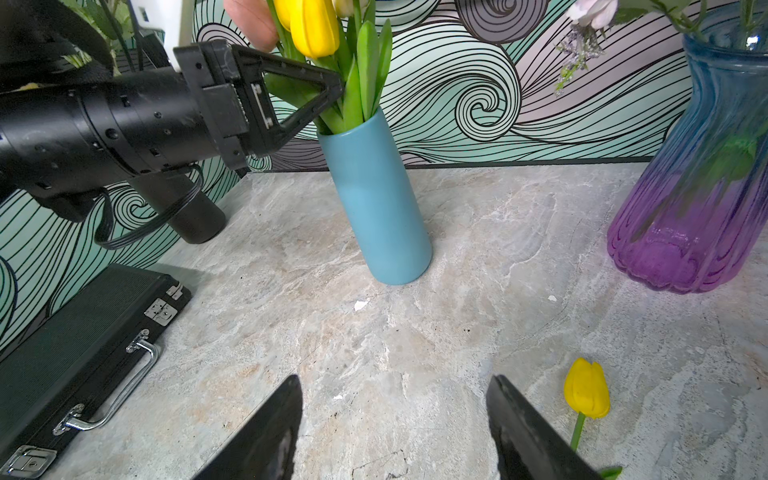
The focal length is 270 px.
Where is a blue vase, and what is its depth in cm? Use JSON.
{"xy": [364, 161], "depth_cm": 26.8}
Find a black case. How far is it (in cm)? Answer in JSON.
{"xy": [81, 375], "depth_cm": 37.4}
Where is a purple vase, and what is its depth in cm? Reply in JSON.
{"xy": [692, 217], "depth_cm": 24.0}
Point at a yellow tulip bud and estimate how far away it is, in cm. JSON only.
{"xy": [588, 399], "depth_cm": 23.7}
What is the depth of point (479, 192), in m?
0.484
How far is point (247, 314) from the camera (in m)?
0.444
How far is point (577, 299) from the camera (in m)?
0.321
